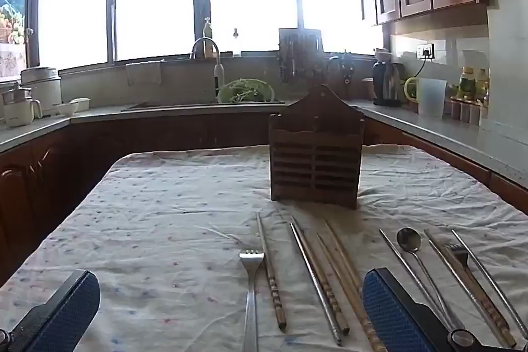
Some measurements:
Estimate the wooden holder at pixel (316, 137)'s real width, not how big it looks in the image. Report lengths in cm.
14.5cm
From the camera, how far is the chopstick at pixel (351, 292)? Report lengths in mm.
289mm
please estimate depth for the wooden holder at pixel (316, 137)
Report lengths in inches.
18.5in
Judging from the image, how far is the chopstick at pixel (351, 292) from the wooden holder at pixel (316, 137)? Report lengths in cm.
25.3cm
